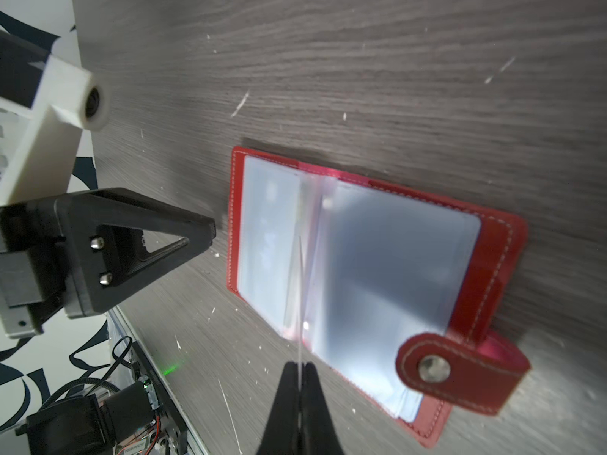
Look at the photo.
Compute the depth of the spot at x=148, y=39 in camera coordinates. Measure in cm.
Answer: ~24.2 centimetres
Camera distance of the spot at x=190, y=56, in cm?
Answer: ~19.9 centimetres
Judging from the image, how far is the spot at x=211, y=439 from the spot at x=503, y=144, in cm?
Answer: ~38.6 centimetres
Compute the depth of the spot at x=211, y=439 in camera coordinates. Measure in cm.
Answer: ~30.4 centimetres
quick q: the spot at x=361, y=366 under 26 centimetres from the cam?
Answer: yep
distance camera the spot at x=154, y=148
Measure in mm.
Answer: ~273 millimetres
